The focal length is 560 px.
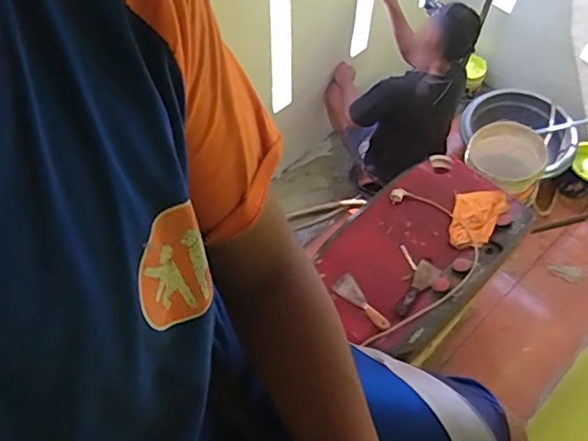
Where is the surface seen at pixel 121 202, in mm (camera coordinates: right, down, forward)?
(-78, -8, 253)

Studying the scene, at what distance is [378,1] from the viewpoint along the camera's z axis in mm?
2224

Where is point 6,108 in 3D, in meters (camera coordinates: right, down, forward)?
(-0.105, -0.041, 0.205)

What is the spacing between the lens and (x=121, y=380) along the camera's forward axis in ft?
0.936

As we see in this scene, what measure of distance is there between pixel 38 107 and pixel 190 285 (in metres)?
0.139

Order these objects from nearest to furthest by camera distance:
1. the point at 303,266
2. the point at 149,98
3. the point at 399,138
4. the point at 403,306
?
the point at 149,98, the point at 303,266, the point at 403,306, the point at 399,138

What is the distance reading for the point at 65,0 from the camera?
21.8cm

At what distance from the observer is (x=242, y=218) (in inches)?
14.71

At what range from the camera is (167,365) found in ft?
1.057

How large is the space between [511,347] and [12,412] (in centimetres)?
259.7

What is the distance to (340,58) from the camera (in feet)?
8.159

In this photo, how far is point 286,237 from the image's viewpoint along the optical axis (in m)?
0.455

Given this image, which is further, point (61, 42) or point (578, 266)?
point (578, 266)

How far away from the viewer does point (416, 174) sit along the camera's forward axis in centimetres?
186.1

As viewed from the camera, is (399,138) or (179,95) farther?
(399,138)

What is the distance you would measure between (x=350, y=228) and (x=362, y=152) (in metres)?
0.829

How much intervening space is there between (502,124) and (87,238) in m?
2.367

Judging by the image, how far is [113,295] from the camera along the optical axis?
26.1cm

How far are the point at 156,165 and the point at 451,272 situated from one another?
57.82 inches

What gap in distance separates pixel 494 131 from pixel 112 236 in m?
2.335

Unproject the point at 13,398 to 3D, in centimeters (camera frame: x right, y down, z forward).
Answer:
(-11.6, 7.4, 23.1)

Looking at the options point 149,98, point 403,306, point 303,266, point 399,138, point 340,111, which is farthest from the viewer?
point 340,111

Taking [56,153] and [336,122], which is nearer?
[56,153]
